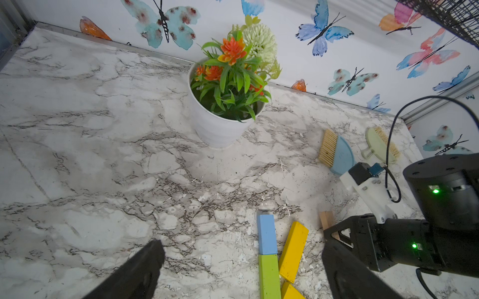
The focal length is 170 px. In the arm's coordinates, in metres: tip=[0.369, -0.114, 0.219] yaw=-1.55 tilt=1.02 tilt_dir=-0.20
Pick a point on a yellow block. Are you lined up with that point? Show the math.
Yellow block: at (292, 254)
Spot straight below the gripper: (199, 251)
Gap right in the picture ~ 0.158 m
Gap up in the picture ~ -0.006 m
Picture right, in the arm's axes = (cos(yaw), sin(yaw)) = (cos(-1.55), sin(-1.55)) = (0.021, -1.000)
Picture up, in the arm's axes = (-sin(yaw), cos(yaw)) = (1.000, 0.021)
Move = gap right * picture right + gap up * picture up = 0.158 * (0.021, -1.000) + (-0.006) * (1.000, 0.021) = (-0.003, -0.158) m
New position = tip + move = (0.369, -0.114) + (-0.003, -0.158) = (0.366, -0.272) m
Distance to move = sqrt((-0.003)**2 + (-0.158)**2) = 0.158 m
Lined up (within 0.02 m)? 0.158 >= 0.02, so no
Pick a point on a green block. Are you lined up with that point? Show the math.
Green block: at (270, 290)
Spot straight below the gripper: (199, 251)
Gap right in the picture ~ 0.113 m
Gap up in the picture ~ -0.050 m
Picture right, in the arm's axes = (cos(yaw), sin(yaw)) = (cos(-1.55), sin(-1.55)) = (0.021, -1.000)
Picture up, in the arm's axes = (-sin(yaw), cos(yaw)) = (1.000, 0.021)
Move = gap right * picture right + gap up * picture up = 0.113 * (0.021, -1.000) + (-0.050) * (1.000, 0.021) = (-0.048, -0.114) m
New position = tip + move = (0.369, -0.114) + (-0.048, -0.114) = (0.321, -0.228) m
Distance to move = sqrt((-0.048)**2 + (-0.114)**2) = 0.124 m
Lined up (within 0.02 m)? 0.124 >= 0.02, so no
